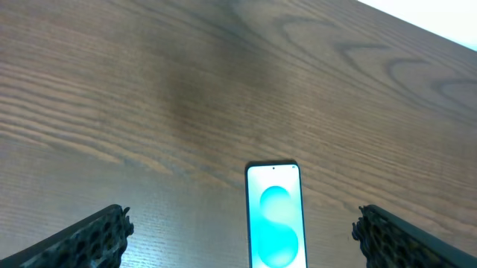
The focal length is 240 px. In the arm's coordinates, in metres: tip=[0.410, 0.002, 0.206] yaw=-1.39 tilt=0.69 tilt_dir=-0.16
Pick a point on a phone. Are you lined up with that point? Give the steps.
Phone: pixel (276, 219)
Where the gripper would land if lowered vertically: (192, 192)
Offset right in the picture ≈ 0.106 m
Offset up in the picture ≈ -0.033 m
Picture right, in the arm's axes = (cos(yaw), sin(yaw)) = (cos(-1.39), sin(-1.39)) = (0.180, -0.984)
Picture up, in the arm's axes = (-sin(yaw), cos(yaw)) = (0.984, 0.180)
Move = offset right · picture right + offset up · picture up = 0.106 · (0.180, -0.984) + (-0.033) · (0.984, 0.180) = (-0.013, -0.110) m
Goal = tip + move = (0.410, 0.002) + (-0.013, -0.110) = (0.397, -0.108) m
Distance to move = √((-0.013)² + (-0.110)²) = 0.111 m
Lined up (within 0.02 m)? 0.111 ≥ 0.02, so no
